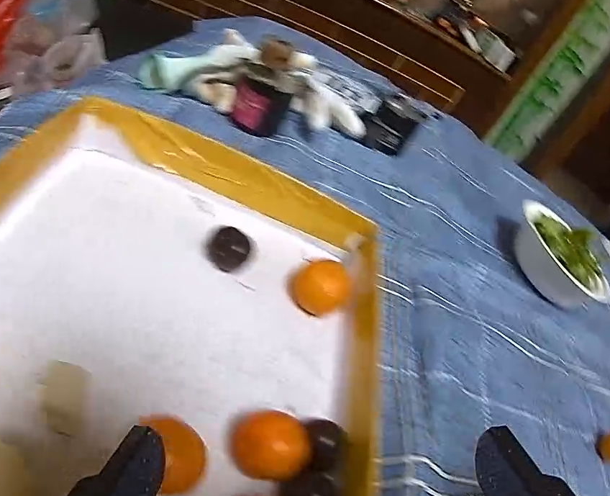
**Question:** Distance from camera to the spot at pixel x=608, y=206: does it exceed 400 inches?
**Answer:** no

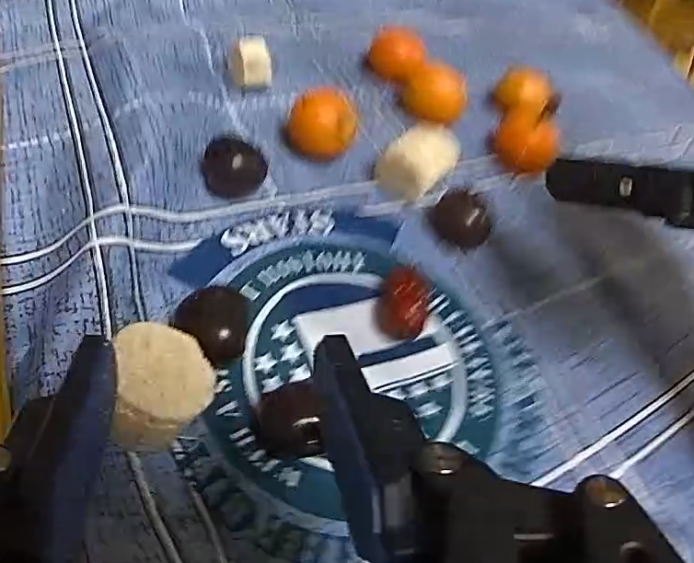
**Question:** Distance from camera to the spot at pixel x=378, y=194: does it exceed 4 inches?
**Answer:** yes

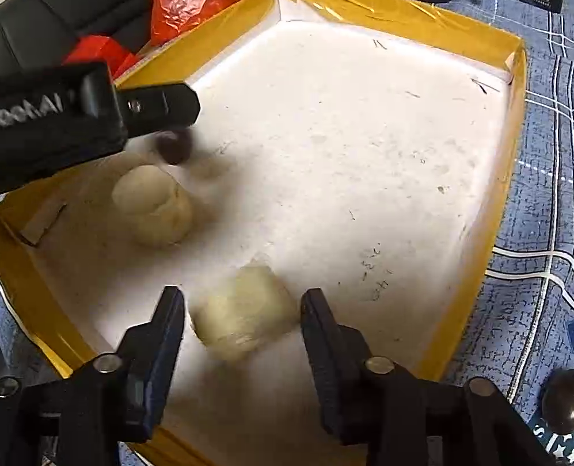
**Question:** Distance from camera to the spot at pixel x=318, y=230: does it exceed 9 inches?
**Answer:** no

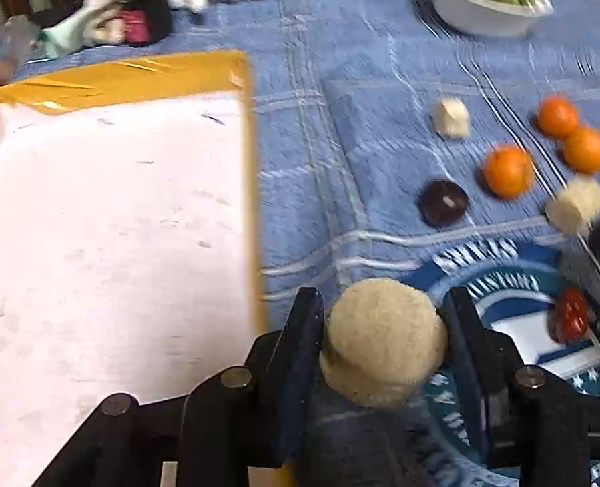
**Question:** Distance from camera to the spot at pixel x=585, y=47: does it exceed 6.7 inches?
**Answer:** yes

